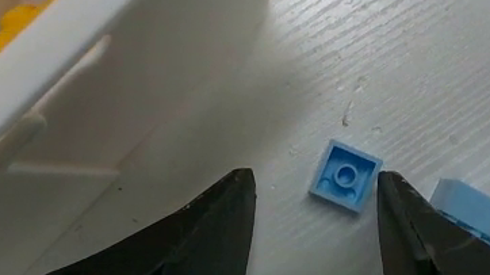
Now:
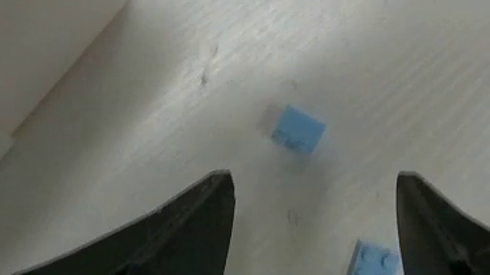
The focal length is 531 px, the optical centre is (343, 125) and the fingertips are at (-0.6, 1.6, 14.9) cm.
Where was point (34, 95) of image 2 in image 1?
[147, 124]
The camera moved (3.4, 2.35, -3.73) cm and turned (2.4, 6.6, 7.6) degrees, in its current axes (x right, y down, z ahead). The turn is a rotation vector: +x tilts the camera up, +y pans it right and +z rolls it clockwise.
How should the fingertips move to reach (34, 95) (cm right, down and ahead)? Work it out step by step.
Match in image 1: (147, 124)
Lens distortion: small
With the camera's turn undone = (147, 124) rotated by (-2.4, -6.6, -7.6) degrees = (77, 178)
Disparity in y = 178 - 95 = 83 px
Pixels from centre = 178 - 125 = 53 px
Depth = (focal length * move down - pixels from centre * move ahead) / disparity = (531 * 2.35 - 53 * (-3.73)) / 83 = (1247.85 - (-197.69)) / 83 = 1445.54 / 83 = 17.4 cm
Right of the camera = (x - centre x) * depth / focal length = (34 - 343) * 17.4 / 531 = -10.1 cm
Down from the camera = (y - centre y) * depth / focal length = (95 - 125) * 17.4 / 531 = -1.0 cm
Offset = (right, down, depth) - fingertips = (-10.1, -1.0, 17.4) - (-0.6, 1.6, 14.9) = (-9.5, -2.6, 2.5) cm
Would the fingertips close on that exact spot? no
